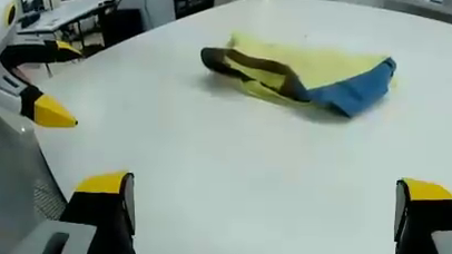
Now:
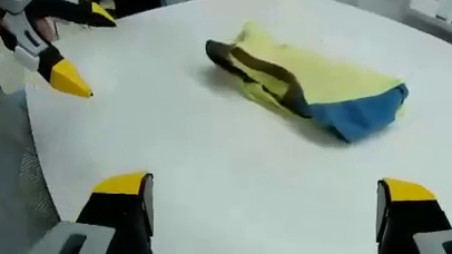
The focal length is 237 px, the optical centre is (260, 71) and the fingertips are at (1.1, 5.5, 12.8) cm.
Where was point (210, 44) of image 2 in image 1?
[206, 51]
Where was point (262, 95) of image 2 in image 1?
[261, 90]
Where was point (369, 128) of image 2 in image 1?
[365, 101]
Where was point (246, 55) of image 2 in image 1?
[241, 55]
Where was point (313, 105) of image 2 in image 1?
[311, 90]
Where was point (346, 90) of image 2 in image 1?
[338, 72]
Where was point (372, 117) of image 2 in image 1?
[366, 91]
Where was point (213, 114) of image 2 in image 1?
[218, 114]
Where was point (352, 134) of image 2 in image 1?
[351, 108]
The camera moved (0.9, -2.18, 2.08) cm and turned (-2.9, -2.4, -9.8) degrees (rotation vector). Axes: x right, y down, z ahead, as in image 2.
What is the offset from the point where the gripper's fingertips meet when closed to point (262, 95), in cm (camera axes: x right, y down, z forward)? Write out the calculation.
Same point in image 1: (261, 90)
Lens distortion: small
Without the rotation = (261, 90) rotated by (2.9, 2.4, 9.8) degrees = (269, 79)
Disparity in y = 79 - 95 = -16 px
Pixels from centre = 79 - 71 = 8 px
Depth = (focal length × move down - pixels from centre × move ahead) / disparity = (237 × (-2.18) - 8 × 2.08) / (-16) = (-516.66 - 16.64) / (-16) = -533.3 / (-16) = 33.3 cm
Right of the camera = (x - centre x) × depth / focal length = (262 - 260) × 33.3 / 237 = 0.3 cm
Down from the camera = (y - centre y) × depth / focal length = (95 - 71) × 33.3 / 237 = 3.4 cm
Offset = (right, down, depth) - fingertips = (0.3, 3.4, 33.3) - (1.1, 5.5, 12.8) = (-0.8, -2.1, 20.5) cm
Would the fingertips close on that exact spot? no
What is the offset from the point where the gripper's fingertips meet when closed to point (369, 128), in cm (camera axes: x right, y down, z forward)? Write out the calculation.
Same point in image 1: (365, 101)
Lens distortion: too large to triangulate
Depth ≈ 27.7 cm
Right of the camera ≈ 14.1 cm
Down from the camera ≈ 7.4 cm
Offset = (right, down, depth) - fingertips = (14.1, 7.4, 27.7) - (1.1, 5.5, 12.8) = (13.0, 1.9, 14.9) cm
Would the fingertips close on that exact spot? no
